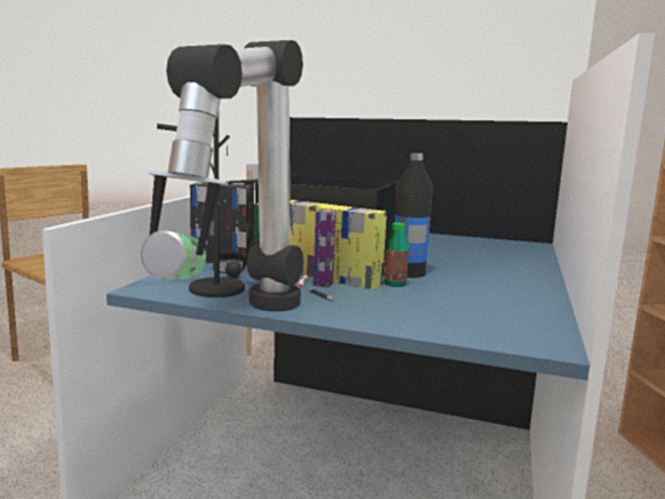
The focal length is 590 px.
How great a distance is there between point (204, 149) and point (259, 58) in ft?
0.745

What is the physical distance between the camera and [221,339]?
88.06 inches

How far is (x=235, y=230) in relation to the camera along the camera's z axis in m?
1.569

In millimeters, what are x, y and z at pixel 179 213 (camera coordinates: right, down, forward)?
(-487, -115, 1844)

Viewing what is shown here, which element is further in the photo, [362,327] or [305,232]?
[305,232]

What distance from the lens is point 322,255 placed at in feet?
4.612

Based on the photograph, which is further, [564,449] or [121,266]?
[121,266]

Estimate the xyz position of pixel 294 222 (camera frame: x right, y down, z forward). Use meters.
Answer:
(-0.097, -0.068, 1.500)

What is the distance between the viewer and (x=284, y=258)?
1.206 meters

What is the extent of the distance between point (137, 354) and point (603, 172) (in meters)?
1.282

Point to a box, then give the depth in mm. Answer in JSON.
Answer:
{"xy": [230, 219], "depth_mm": 1565}

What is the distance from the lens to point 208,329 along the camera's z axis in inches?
83.65

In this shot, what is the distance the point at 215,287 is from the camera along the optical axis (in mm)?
1326

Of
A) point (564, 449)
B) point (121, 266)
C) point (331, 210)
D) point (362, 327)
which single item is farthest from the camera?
point (121, 266)

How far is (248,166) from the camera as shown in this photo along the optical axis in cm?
290.2

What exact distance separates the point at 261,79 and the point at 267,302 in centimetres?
44.5

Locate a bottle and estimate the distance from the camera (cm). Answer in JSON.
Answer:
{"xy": [414, 213], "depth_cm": 150.2}

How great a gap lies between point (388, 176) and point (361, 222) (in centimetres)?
79.4

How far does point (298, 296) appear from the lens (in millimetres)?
1252
